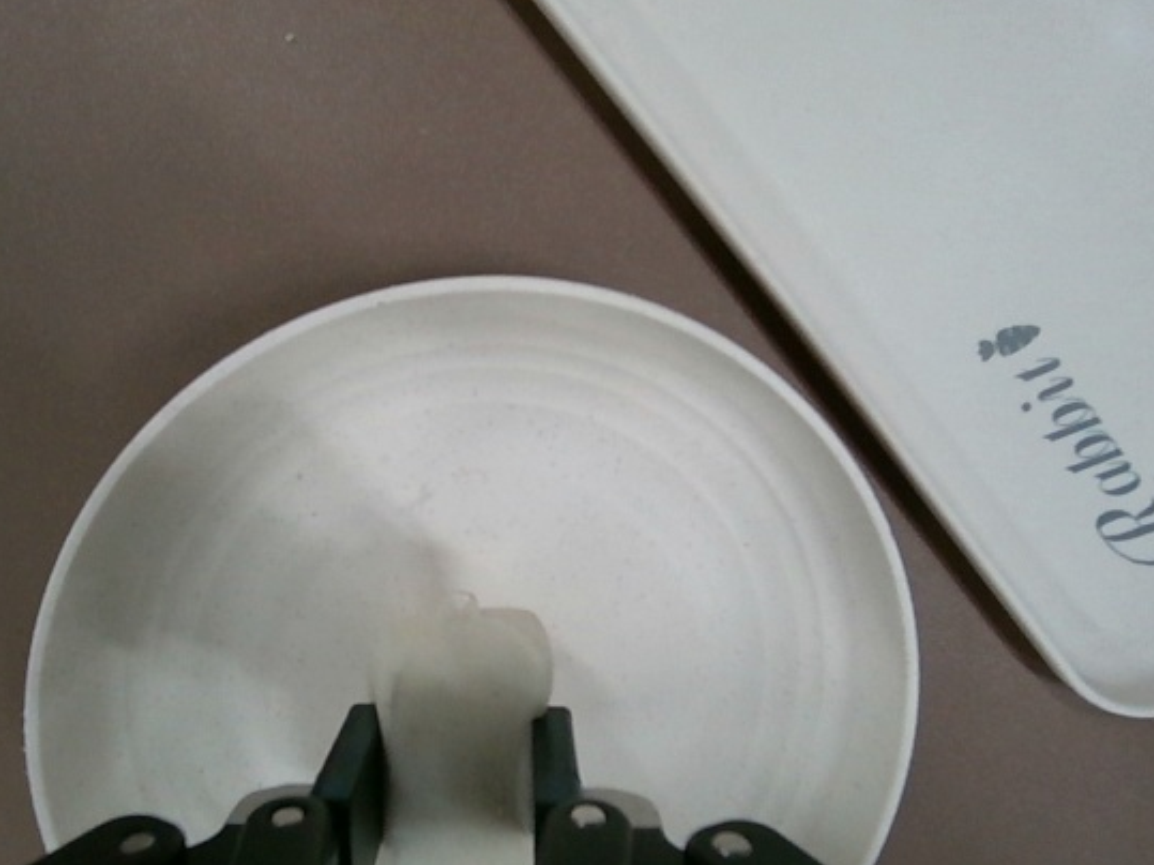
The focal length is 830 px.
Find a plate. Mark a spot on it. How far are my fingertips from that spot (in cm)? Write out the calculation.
Where the fingertips would meet: pixel (457, 787), depth ~ 16.4 cm
Plate: pixel (553, 448), depth ~ 19.9 cm
Ahead = object depth - fingertip depth = 19.9 - 16.4 = 3.5 cm
Right of the fingertips ~ 2.1 cm
Down from the fingertips ~ -6.8 cm
Total distance = sqrt(ahead**2 + right**2 + down**2) = sqrt(3.5**2 + 2.1**2 + (-6.8)**2) = 7.9 cm
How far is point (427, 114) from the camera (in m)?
0.186
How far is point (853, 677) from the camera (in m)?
0.204
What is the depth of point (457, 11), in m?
0.183
